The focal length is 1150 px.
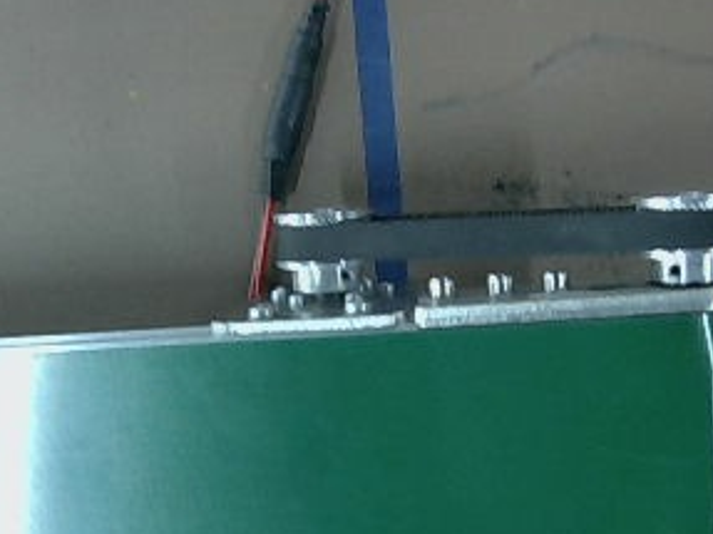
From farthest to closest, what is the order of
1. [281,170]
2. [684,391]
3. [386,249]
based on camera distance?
[281,170] > [386,249] > [684,391]

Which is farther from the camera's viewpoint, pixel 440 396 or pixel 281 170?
pixel 281 170

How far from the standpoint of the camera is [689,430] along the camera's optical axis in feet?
0.905

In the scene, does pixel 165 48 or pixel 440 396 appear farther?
pixel 165 48

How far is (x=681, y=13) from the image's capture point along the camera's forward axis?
33.3 centimetres

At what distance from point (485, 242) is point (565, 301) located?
0.026 m

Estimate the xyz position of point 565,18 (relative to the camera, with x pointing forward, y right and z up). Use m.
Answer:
(0.337, 0.061, 0.073)

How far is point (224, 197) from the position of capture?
1.161 ft

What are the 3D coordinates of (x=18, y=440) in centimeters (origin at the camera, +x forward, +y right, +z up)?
(29.8, -8.6, -4.5)

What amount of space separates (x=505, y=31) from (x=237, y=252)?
4.12 inches

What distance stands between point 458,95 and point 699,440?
127mm

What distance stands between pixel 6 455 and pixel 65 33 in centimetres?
13.0

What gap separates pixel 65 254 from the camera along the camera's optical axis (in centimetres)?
36.1

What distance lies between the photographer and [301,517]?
0.291 meters

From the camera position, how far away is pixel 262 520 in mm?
293

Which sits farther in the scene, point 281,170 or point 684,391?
point 281,170

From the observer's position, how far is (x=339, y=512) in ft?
0.951

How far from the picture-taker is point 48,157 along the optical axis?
1.177 ft

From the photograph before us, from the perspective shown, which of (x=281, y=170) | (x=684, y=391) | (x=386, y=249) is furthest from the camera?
(x=281, y=170)

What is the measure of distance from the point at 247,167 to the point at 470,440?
0.118m

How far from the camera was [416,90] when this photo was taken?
34.4 centimetres

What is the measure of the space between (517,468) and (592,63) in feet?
0.415

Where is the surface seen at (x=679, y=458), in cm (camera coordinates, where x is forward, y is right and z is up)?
(27.7, 8.0, -4.7)
